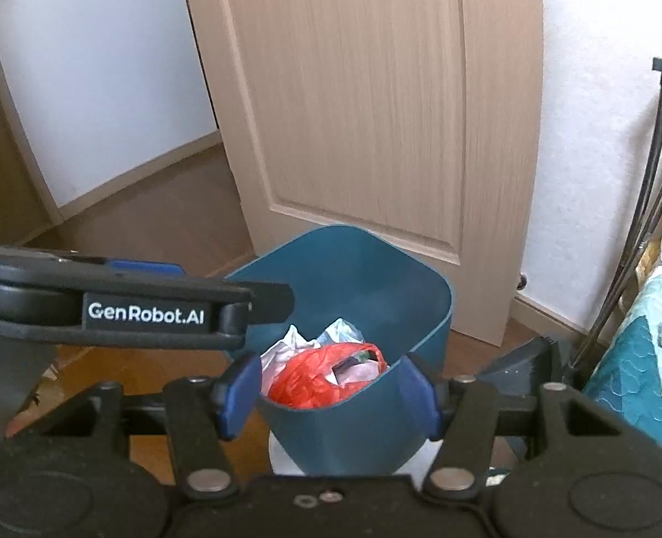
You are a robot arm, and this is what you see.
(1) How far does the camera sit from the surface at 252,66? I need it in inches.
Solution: 31.9
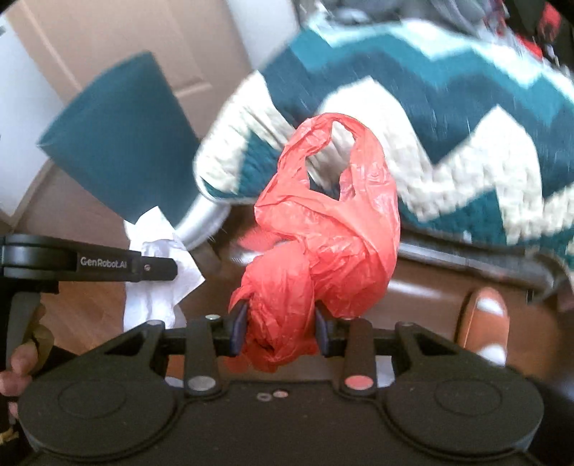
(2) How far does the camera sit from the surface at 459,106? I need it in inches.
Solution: 7.1
